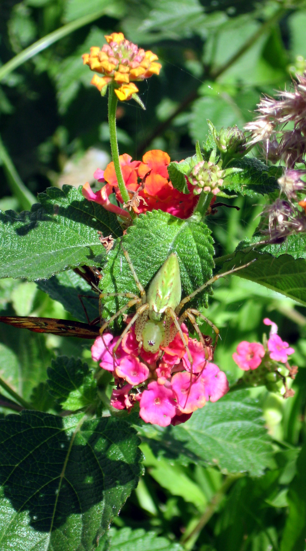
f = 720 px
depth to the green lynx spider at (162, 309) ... 15 cm.
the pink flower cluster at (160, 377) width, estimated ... 3 cm.
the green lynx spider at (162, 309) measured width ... 3 cm.
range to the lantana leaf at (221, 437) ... 21 cm.
